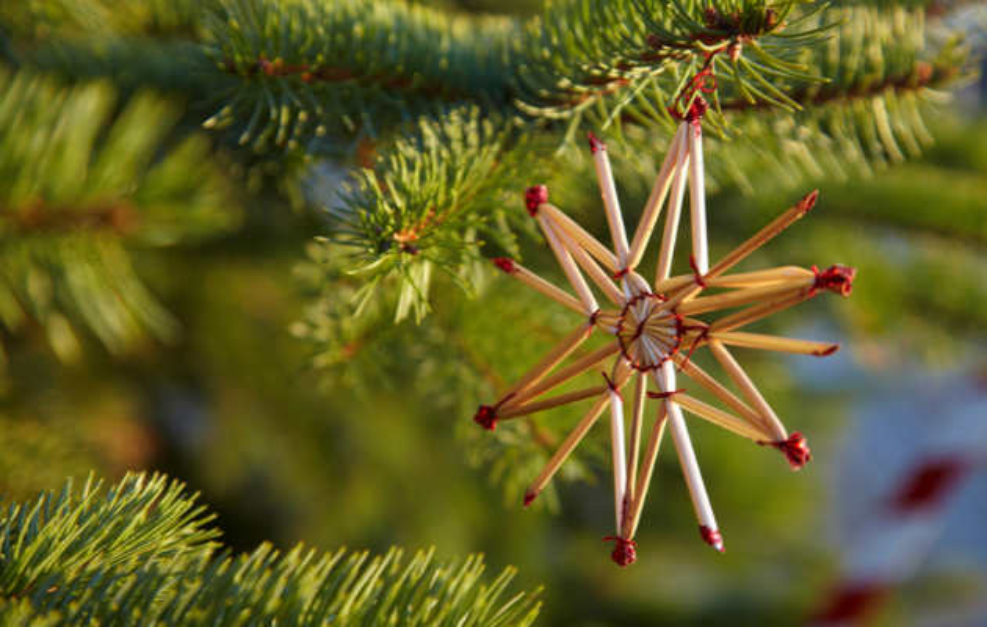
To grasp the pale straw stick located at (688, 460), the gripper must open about 0.3 cm.
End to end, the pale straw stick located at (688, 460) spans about 4.2 cm.
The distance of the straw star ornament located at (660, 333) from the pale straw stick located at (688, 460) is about 2.8 cm.
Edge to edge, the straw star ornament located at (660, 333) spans 10.0 cm.
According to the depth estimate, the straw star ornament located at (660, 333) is 16.1 cm from the camera.
